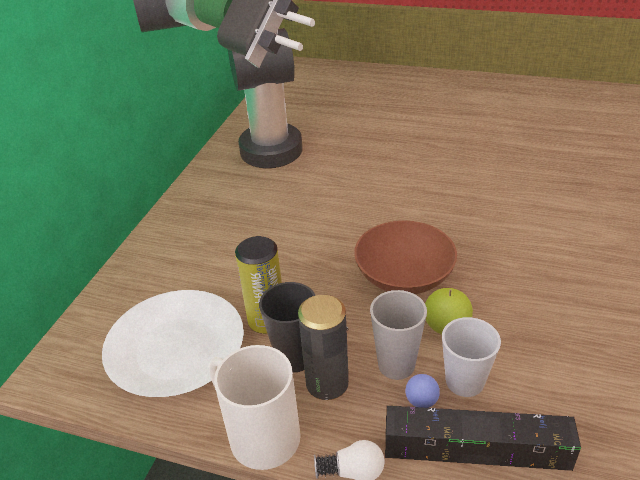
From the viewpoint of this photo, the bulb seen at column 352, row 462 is 67.0 cm away.
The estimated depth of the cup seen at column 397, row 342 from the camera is 73.7 cm.
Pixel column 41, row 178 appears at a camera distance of 99.9 cm.
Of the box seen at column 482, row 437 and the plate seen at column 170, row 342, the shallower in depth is the box.
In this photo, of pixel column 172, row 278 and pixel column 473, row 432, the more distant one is pixel column 172, row 278.
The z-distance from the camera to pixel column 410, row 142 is 122.0 cm.
